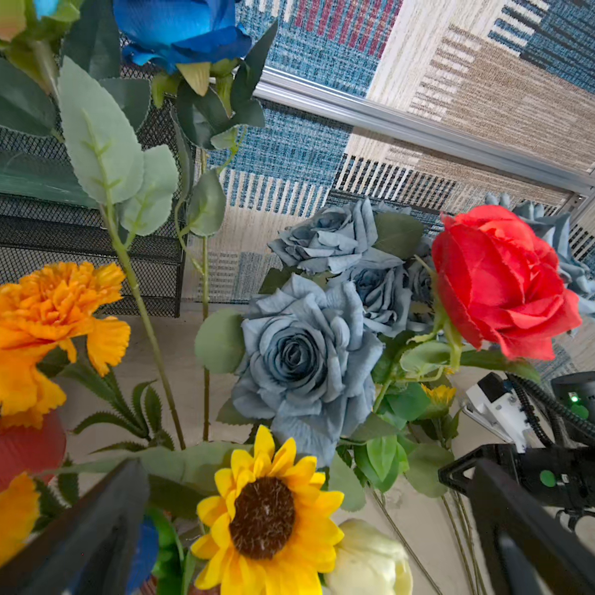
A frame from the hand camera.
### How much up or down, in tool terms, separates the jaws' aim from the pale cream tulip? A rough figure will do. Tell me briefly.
That's 0.09 metres down, gripper frame.

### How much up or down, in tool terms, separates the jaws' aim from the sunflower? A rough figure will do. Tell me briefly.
That's 0.07 metres down, gripper frame.

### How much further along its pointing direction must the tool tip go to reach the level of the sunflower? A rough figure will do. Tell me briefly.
0.03 metres forward.

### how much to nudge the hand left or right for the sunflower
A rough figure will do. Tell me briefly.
0.02 metres left, more or less.

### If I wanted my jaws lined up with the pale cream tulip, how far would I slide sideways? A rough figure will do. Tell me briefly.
Around 0.02 metres right.

